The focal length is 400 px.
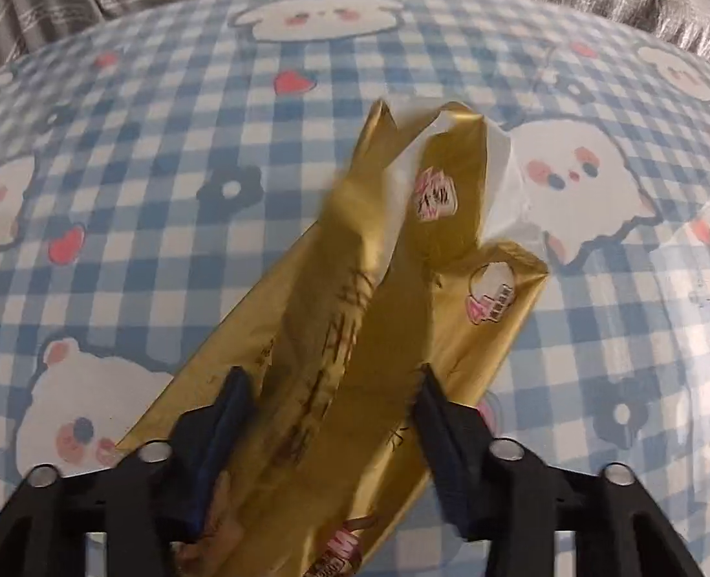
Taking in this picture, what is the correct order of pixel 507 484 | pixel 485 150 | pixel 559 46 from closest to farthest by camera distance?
pixel 507 484
pixel 485 150
pixel 559 46

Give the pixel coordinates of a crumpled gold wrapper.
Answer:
(383,349)

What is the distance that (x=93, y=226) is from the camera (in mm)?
154

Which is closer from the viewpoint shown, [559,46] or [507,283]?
[507,283]

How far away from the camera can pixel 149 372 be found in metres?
0.129

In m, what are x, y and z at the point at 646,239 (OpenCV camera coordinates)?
(0.147, -0.024, 0.159)

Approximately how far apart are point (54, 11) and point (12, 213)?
0.795 metres

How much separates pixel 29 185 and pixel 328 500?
0.224 meters

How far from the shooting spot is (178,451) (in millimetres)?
74

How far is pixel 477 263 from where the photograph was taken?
0.412 ft

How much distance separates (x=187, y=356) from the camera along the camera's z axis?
13.3cm

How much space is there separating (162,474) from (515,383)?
0.116 metres

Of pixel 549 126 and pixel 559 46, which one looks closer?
pixel 549 126

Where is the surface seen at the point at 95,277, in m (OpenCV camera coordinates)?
(-0.110, -0.005, 0.144)

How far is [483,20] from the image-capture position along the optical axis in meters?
0.230

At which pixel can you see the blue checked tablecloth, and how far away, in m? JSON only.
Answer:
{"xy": [107, 220], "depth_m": 0.155}

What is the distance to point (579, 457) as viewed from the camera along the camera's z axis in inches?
4.74

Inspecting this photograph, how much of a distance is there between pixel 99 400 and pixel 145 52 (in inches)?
9.06

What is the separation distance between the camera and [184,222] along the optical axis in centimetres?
15.5
